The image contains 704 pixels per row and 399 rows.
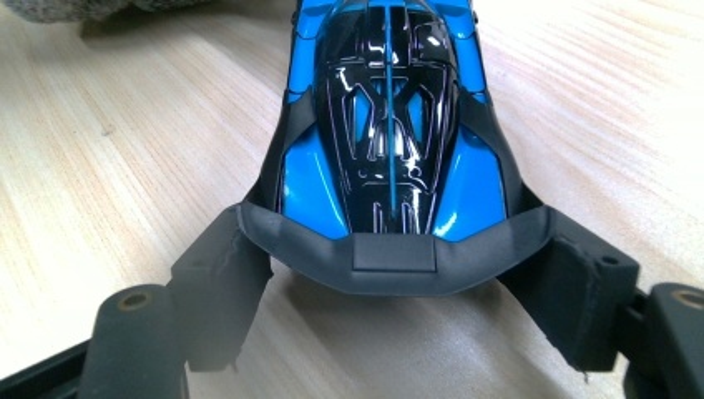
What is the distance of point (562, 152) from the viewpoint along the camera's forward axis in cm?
12.4

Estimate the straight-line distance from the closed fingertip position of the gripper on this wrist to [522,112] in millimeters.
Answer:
71

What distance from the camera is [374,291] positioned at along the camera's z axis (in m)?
0.064

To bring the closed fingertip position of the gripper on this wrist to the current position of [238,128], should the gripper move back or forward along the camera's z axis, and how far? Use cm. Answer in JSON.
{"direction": "forward", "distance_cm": 3.1}

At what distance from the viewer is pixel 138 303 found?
5.9 centimetres

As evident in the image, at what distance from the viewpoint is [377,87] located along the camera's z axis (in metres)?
0.086

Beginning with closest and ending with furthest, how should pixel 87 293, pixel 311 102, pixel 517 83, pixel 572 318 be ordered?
pixel 572 318 → pixel 311 102 → pixel 87 293 → pixel 517 83

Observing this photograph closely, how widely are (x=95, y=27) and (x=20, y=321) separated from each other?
14.9cm

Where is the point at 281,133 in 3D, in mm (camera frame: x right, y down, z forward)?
(-16, -15, 85)

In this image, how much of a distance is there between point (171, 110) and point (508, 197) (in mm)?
137

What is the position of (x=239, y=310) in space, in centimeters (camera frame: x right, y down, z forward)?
(-2.4, 2.4, 7.6)

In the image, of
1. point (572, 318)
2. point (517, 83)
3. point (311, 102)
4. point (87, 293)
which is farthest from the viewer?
point (517, 83)

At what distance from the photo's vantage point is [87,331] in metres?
0.110

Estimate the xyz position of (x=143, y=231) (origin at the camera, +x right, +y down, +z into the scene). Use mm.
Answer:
(-72, 11, 125)

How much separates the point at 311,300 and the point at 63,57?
17.7 cm

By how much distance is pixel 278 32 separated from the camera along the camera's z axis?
16.9 cm

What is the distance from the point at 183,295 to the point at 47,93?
16.2cm

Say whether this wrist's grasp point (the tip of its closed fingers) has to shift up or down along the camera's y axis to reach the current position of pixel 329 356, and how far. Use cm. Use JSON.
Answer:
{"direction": "down", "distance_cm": 3.7}

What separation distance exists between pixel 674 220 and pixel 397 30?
102mm

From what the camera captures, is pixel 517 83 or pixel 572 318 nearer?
pixel 572 318

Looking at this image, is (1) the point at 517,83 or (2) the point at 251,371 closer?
(2) the point at 251,371

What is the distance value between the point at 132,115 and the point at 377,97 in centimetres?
12.0

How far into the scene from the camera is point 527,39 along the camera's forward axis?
152mm

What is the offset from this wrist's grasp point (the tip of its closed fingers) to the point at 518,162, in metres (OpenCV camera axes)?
(0.049, -0.019, 0.011)

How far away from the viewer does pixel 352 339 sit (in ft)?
0.335

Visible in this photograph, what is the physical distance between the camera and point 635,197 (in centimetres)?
11.4

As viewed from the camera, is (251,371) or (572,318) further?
(251,371)
